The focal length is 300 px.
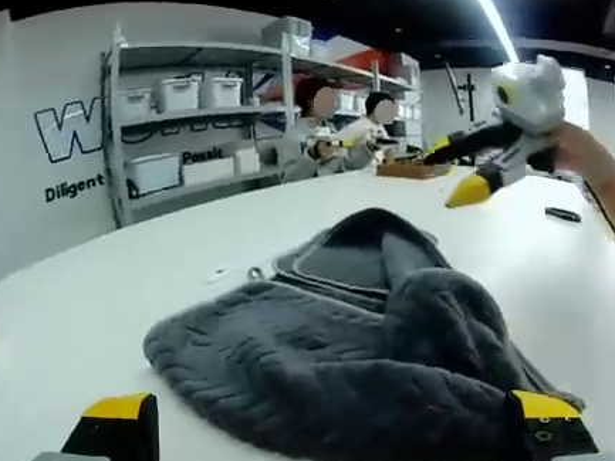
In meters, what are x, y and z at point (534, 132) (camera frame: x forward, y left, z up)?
(0.238, -0.234, 0.112)

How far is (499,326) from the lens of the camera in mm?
178

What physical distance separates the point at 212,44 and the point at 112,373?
2.439 m

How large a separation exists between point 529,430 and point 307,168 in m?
1.674

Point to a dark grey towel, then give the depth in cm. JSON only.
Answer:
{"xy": [350, 352], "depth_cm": 21.8}

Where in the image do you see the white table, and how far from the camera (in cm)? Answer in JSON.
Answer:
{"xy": [80, 309], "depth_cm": 33.9}

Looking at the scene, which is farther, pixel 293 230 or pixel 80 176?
pixel 80 176

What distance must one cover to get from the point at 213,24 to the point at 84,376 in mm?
3296

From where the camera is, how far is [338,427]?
0.147 metres

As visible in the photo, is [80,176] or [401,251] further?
[80,176]

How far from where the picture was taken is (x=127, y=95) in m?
1.696

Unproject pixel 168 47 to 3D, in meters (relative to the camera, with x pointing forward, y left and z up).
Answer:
(1.741, 1.031, 1.373)

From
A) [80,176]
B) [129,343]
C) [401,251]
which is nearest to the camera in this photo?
[129,343]

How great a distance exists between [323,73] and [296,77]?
0.324 m

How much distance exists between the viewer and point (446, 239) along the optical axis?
485 millimetres

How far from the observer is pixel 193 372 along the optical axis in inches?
7.89

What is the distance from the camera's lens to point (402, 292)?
0.731 feet

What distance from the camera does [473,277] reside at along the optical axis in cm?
34.2

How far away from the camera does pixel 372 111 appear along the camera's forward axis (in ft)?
6.940
